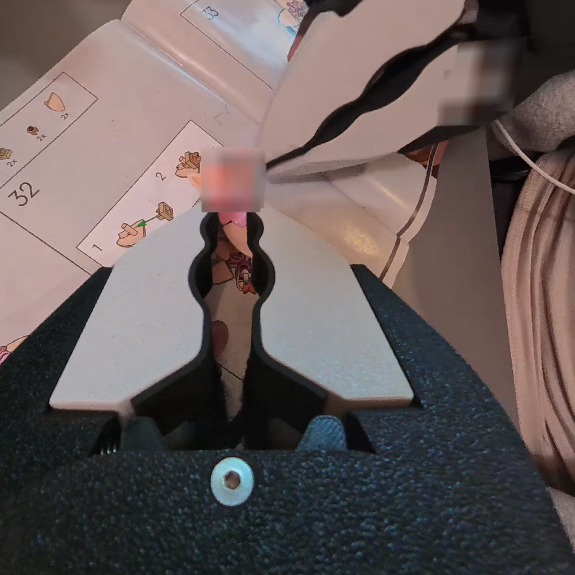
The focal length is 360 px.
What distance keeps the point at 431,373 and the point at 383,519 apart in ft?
0.099

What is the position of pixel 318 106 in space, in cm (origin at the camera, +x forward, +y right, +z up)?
(11.8, 1.0, 6.2)

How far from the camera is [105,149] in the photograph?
131mm

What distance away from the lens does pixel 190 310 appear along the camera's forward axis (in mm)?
81

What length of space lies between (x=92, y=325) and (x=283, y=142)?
90mm

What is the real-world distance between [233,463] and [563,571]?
0.138ft

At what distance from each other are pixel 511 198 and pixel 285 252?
0.268 m

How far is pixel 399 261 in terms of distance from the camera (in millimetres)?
189

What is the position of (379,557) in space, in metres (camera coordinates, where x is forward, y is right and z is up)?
(0.051, 0.010, -0.031)

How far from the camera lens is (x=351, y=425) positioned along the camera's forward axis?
0.068 metres

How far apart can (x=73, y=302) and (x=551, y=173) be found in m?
0.326

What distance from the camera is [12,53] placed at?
11.8cm

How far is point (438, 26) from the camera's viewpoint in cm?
11.2

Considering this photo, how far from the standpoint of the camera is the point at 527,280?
0.255 m

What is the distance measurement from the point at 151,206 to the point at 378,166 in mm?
122

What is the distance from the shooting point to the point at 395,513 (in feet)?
0.178

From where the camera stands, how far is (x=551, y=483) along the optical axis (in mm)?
274

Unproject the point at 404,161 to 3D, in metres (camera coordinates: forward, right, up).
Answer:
(0.202, 0.063, 0.071)
